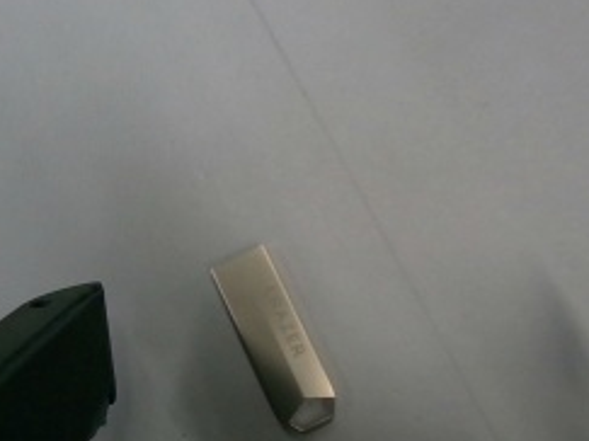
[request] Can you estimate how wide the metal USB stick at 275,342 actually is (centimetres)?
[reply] 1.3 cm
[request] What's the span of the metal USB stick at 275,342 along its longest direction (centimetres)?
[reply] 3.9 cm
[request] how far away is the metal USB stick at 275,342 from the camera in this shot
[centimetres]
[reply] 11.0 cm
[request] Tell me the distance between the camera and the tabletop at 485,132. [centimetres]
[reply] 11.6 cm
